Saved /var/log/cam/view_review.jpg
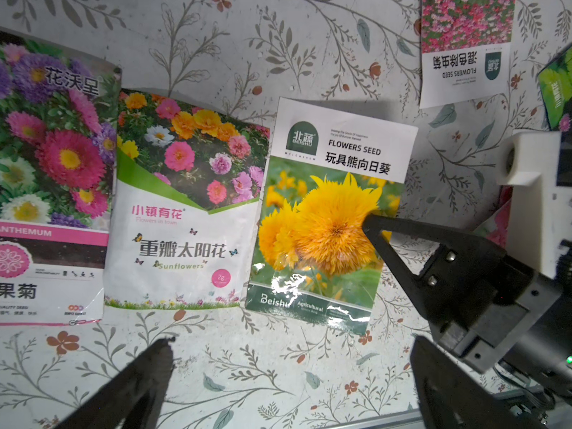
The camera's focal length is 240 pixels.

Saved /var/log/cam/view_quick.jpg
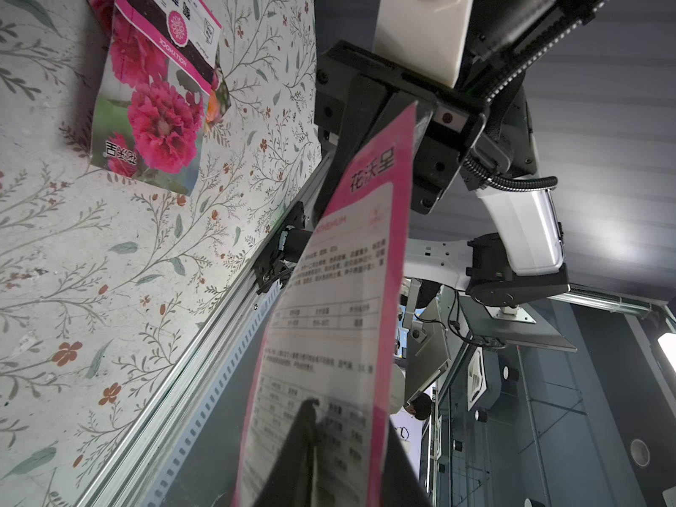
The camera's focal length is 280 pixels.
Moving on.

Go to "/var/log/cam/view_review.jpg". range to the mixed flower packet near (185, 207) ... 185 millimetres
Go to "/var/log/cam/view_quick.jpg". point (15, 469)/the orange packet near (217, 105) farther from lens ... The orange packet near (217, 105)
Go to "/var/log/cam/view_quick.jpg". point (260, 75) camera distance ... 394 millimetres
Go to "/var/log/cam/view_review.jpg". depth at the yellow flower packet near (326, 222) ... 204 millimetres
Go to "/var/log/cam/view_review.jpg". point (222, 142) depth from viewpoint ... 179 millimetres
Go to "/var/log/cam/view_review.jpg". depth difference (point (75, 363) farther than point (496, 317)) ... 56 millimetres
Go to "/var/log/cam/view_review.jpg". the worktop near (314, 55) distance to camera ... 189 millimetres
